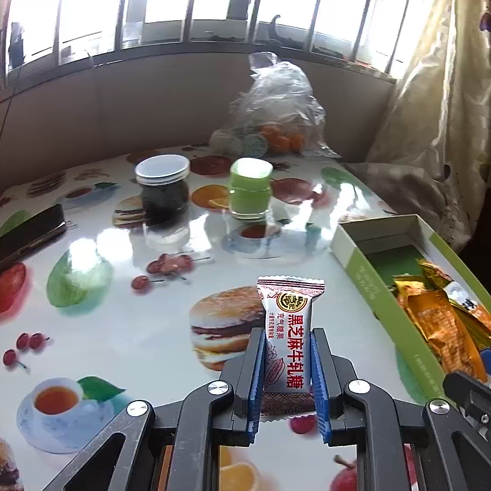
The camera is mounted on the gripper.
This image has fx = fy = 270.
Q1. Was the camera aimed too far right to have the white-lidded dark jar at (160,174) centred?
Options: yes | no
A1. yes

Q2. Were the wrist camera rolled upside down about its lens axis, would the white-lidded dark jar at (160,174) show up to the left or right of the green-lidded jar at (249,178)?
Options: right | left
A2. right

